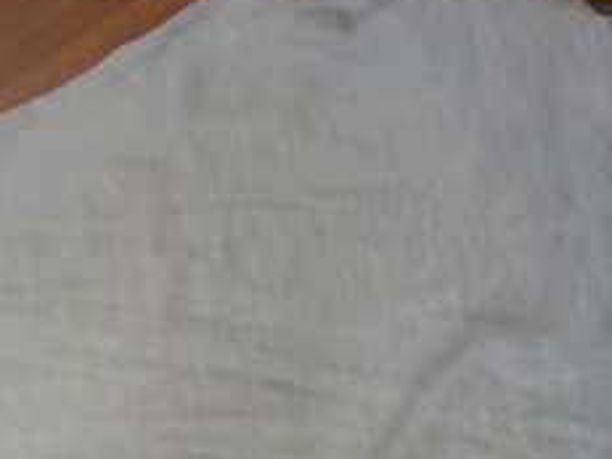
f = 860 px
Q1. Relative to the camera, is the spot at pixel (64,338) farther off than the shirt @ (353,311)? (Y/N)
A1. Y

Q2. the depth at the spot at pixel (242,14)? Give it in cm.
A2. 28.7 centimetres

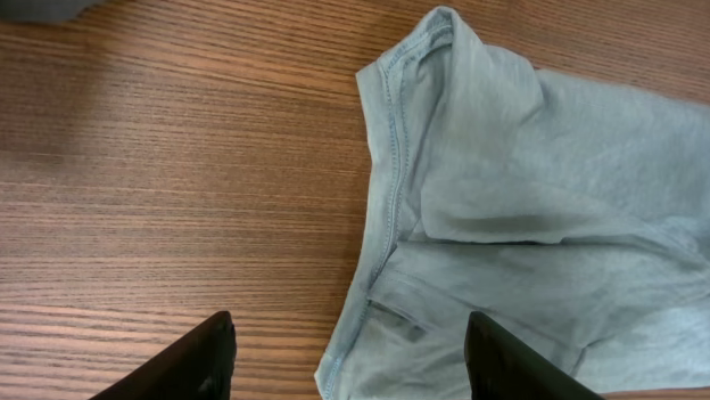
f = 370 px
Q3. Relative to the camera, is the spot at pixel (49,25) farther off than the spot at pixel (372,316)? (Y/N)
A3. N

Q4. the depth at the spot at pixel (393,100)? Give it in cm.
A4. 19.5 centimetres

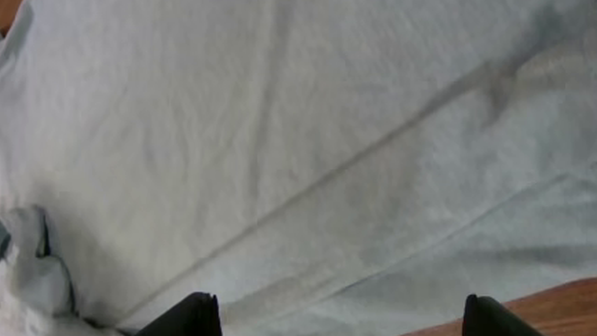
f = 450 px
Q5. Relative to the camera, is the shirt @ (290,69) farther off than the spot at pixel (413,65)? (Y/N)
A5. Y

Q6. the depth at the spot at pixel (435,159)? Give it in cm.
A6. 18.8 centimetres

